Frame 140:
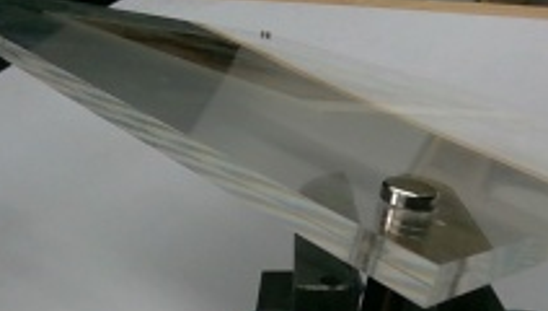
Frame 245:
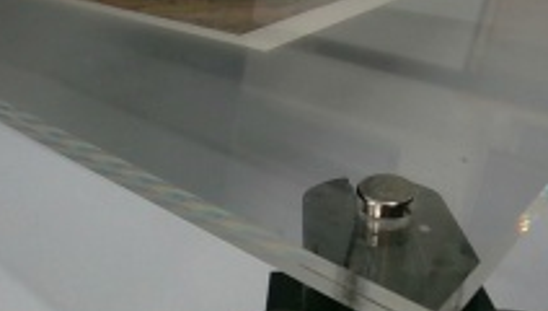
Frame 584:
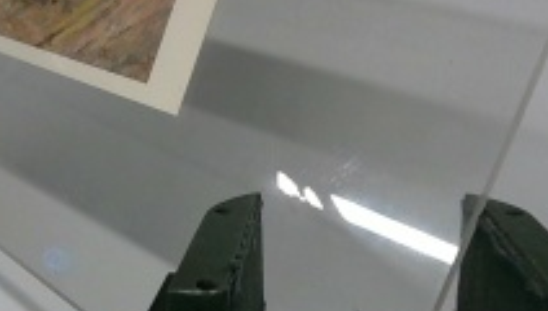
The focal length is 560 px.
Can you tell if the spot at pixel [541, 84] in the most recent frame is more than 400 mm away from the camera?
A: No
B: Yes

A

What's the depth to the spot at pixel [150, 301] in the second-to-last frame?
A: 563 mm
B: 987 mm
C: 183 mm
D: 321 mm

C

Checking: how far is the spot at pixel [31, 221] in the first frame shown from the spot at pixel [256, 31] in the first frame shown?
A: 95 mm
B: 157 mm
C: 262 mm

C

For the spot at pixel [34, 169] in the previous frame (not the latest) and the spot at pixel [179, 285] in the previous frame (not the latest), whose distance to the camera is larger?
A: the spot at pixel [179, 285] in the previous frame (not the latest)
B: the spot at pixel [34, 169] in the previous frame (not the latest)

B

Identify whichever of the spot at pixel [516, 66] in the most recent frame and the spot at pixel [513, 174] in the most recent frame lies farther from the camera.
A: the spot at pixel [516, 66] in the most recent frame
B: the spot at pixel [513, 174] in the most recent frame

A

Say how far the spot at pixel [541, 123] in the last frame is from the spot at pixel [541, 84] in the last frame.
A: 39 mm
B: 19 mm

B

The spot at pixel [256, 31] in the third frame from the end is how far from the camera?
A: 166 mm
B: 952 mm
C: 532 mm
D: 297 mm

C

